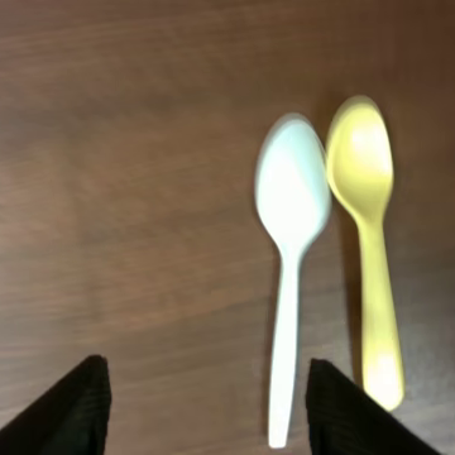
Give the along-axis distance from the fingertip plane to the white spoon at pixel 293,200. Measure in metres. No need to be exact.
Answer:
The gripper's remaining advance to be level with the white spoon at pixel 293,200 is 0.12 m.
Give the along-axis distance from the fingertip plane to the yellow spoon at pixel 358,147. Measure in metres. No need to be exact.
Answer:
The gripper's remaining advance to be level with the yellow spoon at pixel 358,147 is 0.12 m.
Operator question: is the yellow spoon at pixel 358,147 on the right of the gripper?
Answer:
yes
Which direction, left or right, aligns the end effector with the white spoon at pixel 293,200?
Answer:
In the photo, the white spoon at pixel 293,200 is found to the right of the gripper.
